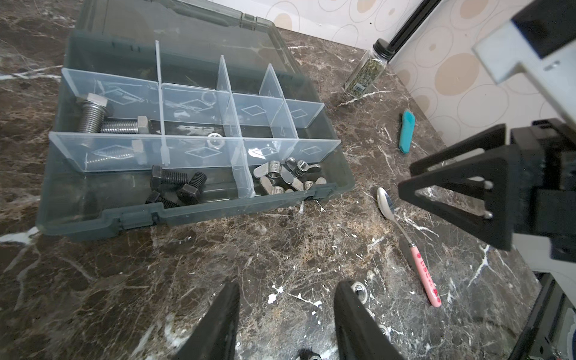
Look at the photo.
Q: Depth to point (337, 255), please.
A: 27.0 centimeters
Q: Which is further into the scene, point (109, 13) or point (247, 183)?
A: point (109, 13)
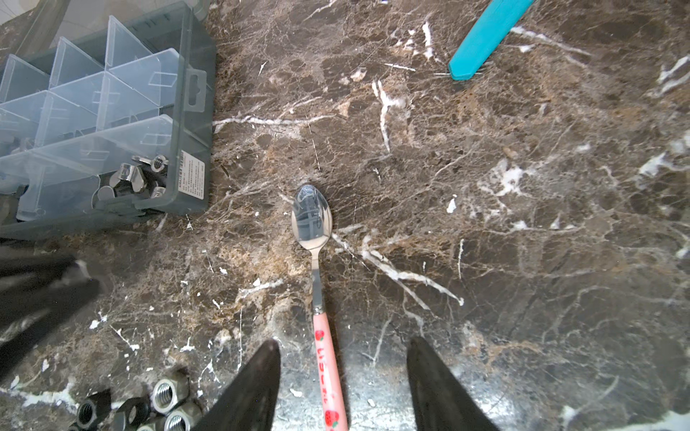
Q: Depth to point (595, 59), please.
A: 19.3 centimeters
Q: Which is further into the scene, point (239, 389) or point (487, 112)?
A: point (487, 112)
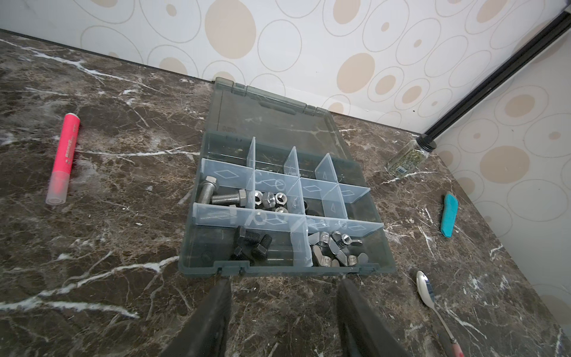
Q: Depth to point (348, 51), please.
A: 49.9 centimeters
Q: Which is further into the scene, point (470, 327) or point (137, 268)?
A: point (470, 327)
